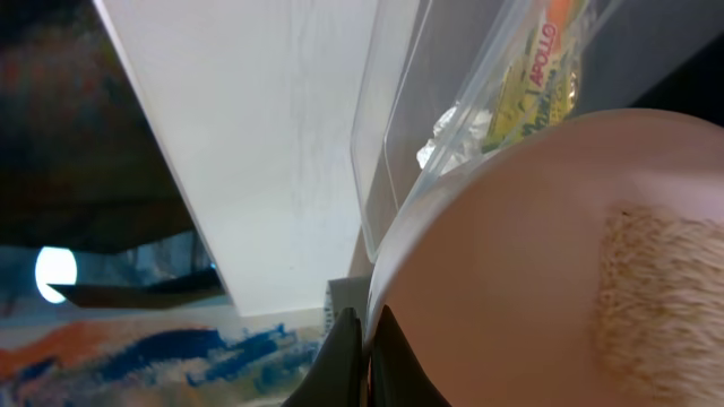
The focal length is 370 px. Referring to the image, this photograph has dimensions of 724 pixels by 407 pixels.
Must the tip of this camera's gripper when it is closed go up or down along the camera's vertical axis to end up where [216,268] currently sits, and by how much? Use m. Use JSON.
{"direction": "down", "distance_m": 0.141}

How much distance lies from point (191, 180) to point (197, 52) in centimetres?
26.7

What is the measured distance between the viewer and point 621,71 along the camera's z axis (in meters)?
0.18

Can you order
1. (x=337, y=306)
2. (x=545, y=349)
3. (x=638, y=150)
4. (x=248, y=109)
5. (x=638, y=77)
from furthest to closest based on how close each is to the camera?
(x=337, y=306)
(x=248, y=109)
(x=638, y=77)
(x=545, y=349)
(x=638, y=150)

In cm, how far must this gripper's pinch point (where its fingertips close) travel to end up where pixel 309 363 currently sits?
124.0

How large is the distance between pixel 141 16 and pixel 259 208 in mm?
409

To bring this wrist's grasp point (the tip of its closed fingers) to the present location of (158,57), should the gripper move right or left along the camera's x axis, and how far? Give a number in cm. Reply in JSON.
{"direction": "left", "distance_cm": 25.2}

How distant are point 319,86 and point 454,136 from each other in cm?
31.6

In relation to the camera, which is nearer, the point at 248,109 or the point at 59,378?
the point at 248,109

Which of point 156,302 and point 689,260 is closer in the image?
point 689,260

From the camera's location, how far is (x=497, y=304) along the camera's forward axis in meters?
0.13

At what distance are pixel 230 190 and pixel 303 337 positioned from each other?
74.9 cm

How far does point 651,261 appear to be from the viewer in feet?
0.39

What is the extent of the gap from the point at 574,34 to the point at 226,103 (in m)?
0.45

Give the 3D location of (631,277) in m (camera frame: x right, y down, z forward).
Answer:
(0.091, 0.025, 0.121)

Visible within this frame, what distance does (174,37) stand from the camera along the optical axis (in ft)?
1.45

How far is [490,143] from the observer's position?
0.786 ft

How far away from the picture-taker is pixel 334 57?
0.49 meters

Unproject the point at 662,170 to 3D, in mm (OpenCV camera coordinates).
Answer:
(89, -9, 106)

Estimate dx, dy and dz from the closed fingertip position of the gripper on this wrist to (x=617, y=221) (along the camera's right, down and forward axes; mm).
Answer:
(85, -28, 25)

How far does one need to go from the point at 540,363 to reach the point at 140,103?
58.7 centimetres

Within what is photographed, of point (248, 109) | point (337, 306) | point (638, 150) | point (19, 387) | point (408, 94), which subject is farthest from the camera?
point (19, 387)

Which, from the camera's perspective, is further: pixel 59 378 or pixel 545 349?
pixel 59 378

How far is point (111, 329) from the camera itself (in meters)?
1.18

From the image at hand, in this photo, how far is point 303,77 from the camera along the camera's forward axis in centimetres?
51.1

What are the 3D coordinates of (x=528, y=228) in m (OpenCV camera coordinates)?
(0.056, 0.009, 0.121)

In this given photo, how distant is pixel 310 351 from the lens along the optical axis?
1.24 metres
